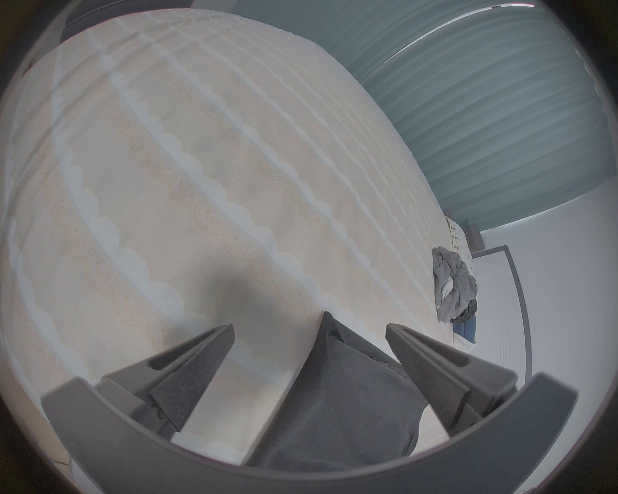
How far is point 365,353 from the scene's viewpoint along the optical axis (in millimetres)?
156

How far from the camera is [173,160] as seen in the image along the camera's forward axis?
9.7 cm

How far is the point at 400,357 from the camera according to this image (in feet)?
0.234

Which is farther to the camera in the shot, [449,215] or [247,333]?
[449,215]

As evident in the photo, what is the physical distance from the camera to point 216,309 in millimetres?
96

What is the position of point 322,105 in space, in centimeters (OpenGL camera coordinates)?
(2.8, 27.7, -26.3)

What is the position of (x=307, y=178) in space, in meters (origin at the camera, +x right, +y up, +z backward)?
(-0.001, 0.077, -0.177)

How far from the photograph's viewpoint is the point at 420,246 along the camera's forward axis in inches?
14.87

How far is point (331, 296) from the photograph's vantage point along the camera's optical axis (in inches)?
6.18

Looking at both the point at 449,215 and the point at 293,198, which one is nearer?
the point at 293,198

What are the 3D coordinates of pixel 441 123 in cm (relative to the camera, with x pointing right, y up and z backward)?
(98.9, 92.0, -84.3)

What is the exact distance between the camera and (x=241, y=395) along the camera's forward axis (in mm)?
86

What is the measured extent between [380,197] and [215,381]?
335 mm

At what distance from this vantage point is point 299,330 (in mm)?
128

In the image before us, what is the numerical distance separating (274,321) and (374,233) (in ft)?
0.614

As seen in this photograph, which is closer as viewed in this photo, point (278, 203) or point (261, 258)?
point (261, 258)

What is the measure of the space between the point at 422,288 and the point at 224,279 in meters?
0.390

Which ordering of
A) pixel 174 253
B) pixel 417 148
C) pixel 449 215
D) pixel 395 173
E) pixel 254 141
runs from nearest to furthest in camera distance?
1. pixel 174 253
2. pixel 254 141
3. pixel 395 173
4. pixel 417 148
5. pixel 449 215

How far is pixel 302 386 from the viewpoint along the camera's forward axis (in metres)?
0.109

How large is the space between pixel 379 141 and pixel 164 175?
20.52 inches

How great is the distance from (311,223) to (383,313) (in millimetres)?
156

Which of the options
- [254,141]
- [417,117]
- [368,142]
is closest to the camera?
[254,141]

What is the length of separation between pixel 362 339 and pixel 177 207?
0.204m
